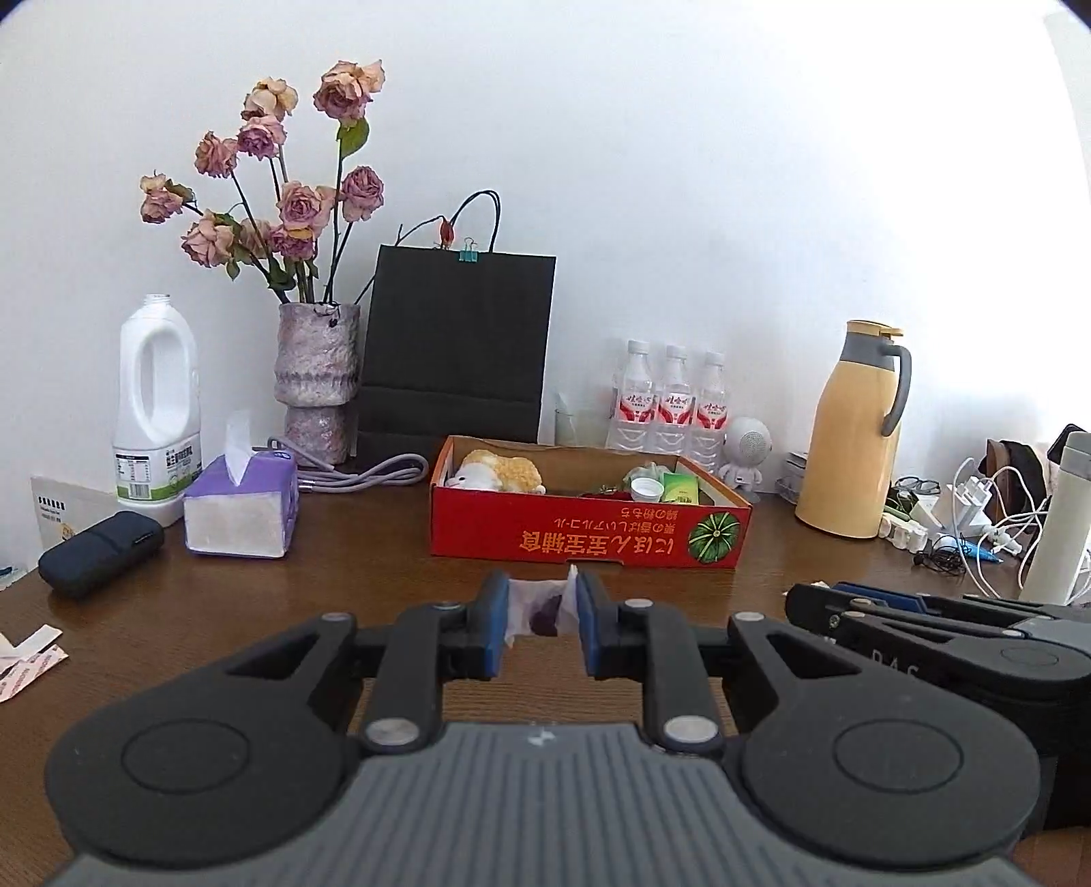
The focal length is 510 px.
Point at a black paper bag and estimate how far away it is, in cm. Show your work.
Position in the image: (454, 355)
Edges: (364, 345), (545, 362)
Apparent size = √((545 - 364)² + (362 - 345)²) = 182 px
Actual size ≈ 25.0 cm
Distance from the camera = focal length × actual size / apparent size = 510 × 25.0 / 182 = 70.1 cm
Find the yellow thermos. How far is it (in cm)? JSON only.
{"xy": [856, 430], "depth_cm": 61.4}
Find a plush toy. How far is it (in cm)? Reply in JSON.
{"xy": [502, 473], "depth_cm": 62.7}
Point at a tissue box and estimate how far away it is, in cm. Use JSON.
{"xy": [243, 505], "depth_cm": 39.1}
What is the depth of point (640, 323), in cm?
77.6
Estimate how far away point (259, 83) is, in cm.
44.4
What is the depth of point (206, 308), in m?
0.722
